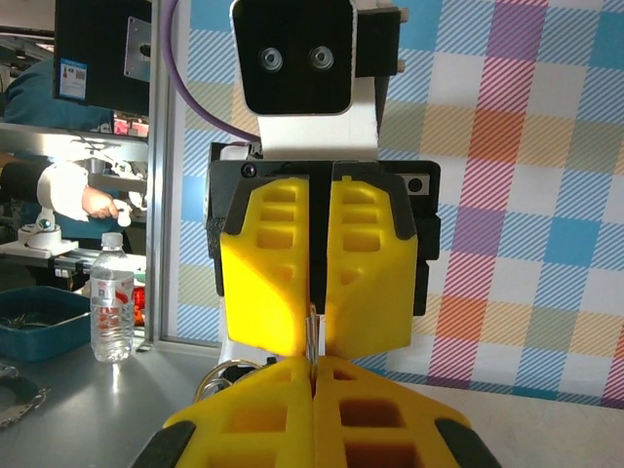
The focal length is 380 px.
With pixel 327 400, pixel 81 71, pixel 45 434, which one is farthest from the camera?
pixel 81 71

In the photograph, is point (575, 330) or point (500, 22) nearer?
point (500, 22)

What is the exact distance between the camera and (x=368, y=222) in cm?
12.2

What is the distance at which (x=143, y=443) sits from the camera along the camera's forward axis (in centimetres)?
50.6

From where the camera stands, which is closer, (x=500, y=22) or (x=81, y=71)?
(x=500, y=22)

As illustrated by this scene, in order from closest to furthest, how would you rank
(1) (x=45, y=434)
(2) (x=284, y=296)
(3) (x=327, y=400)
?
(3) (x=327, y=400), (2) (x=284, y=296), (1) (x=45, y=434)

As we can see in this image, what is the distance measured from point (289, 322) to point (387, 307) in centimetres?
2.6

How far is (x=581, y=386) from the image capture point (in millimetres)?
762

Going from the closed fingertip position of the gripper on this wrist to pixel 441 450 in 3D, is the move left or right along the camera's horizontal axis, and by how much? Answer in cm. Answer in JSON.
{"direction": "right", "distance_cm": 1.8}

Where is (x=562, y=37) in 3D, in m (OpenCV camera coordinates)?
(0.431, -0.335, 0.643)

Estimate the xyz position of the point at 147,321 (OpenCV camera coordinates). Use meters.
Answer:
(-0.320, 0.172, 0.765)

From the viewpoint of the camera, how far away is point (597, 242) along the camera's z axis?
70.5 cm

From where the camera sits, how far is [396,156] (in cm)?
69.6

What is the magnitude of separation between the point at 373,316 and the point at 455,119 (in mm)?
670

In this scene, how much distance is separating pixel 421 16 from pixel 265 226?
68.2cm

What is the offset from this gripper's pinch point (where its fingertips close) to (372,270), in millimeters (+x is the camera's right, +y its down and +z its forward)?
(15, -26, 5)

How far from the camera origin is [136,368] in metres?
0.670

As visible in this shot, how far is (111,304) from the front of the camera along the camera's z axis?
65.2cm

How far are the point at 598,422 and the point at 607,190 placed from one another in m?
0.407

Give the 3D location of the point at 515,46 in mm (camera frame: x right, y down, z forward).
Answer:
(356, -324, 649)

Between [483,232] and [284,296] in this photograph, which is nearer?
[284,296]

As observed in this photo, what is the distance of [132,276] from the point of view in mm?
673

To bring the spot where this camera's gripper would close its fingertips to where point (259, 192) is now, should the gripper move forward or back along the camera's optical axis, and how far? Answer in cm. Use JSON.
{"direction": "forward", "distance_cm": 3.9}

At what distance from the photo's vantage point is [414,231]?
112mm

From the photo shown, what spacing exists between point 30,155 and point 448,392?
111.3cm

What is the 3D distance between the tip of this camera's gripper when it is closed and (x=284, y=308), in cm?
1.9

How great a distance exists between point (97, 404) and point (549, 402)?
776mm
